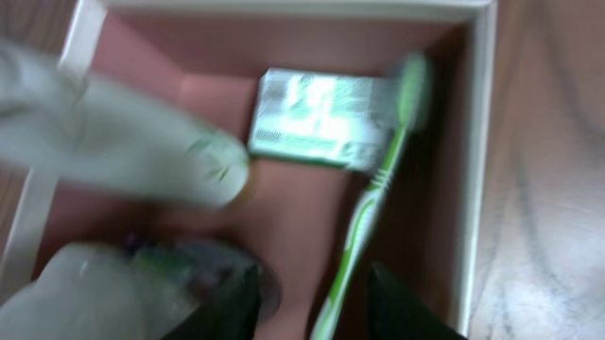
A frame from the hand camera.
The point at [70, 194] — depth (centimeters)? Its depth is about 16.8 cm.
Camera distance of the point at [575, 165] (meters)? Looks like 0.182 m.
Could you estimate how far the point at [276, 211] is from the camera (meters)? That's 0.213 m.
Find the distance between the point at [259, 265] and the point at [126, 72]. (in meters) Best guess: 0.151 m.
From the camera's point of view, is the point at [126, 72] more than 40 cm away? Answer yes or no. no
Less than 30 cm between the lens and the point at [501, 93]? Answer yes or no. yes
